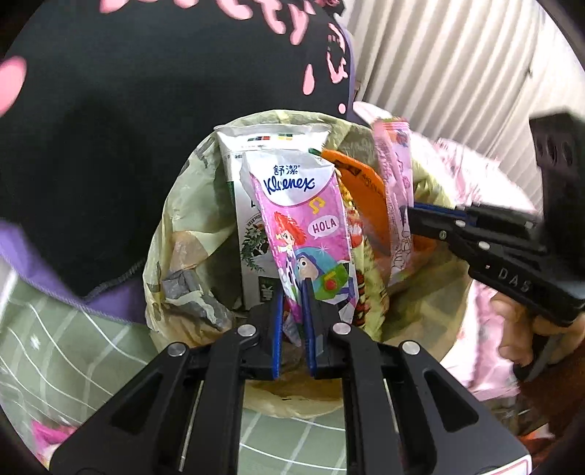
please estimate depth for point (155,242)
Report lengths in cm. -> About 11.7 centimetres.
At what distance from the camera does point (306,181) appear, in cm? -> About 12.1 centimetres.
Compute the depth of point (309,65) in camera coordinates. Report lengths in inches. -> About 11.9 inches.
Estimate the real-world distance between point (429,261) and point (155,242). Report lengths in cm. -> About 19.5 centimetres.
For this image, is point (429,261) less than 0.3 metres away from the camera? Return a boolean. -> True
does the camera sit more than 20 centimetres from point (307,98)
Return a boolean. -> True
